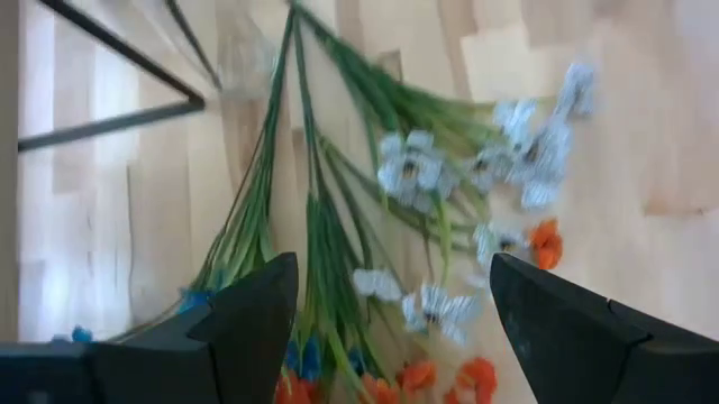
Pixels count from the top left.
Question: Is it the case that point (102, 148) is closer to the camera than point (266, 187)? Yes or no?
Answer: No

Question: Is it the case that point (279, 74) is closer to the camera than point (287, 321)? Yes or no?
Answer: No

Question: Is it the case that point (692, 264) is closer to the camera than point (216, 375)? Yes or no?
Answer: No

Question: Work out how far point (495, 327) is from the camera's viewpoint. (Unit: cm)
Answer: 22.9 centimeters

